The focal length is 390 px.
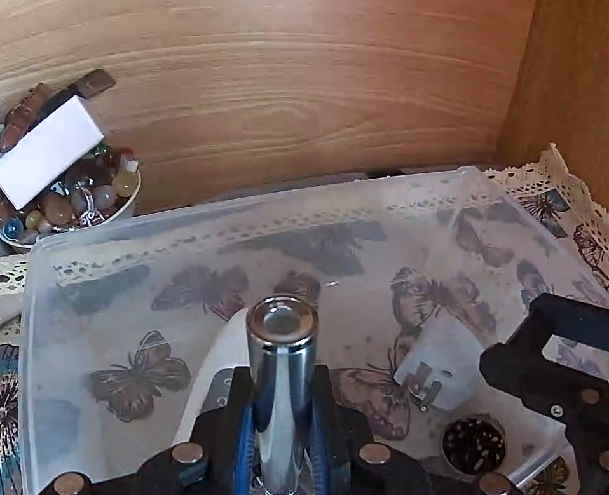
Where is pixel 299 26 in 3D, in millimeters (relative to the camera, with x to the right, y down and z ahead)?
(-2, -175, 273)

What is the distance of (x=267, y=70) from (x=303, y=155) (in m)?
0.090

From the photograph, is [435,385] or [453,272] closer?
[435,385]

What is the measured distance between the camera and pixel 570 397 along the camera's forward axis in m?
0.099

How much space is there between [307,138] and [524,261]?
214mm

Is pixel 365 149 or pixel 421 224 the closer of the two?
pixel 421 224

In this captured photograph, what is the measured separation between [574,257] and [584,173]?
0.099 m

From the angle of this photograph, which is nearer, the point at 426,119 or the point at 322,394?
the point at 322,394

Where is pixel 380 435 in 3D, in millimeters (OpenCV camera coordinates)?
(37, 89, 168)

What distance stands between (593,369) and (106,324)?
1.045 ft

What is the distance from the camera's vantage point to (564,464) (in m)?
0.156

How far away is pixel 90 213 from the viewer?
0.205m

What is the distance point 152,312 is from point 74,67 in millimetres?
186

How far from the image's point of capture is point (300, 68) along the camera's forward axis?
0.971 ft

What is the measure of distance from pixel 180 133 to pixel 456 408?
0.273m

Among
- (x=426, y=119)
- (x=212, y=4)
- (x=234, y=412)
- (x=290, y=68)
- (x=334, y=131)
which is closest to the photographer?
(x=234, y=412)

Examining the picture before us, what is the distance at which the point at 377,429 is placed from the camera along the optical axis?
170mm

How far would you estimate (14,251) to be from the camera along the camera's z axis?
7.56 inches

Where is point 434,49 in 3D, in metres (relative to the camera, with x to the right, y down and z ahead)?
(0.126, -0.192, 0.326)

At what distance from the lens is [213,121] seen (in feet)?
0.972

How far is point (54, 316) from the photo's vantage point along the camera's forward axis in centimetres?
19.1

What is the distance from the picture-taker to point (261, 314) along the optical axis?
0.295 ft

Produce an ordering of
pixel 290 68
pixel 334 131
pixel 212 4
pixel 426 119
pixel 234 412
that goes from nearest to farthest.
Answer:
1. pixel 234 412
2. pixel 212 4
3. pixel 290 68
4. pixel 334 131
5. pixel 426 119
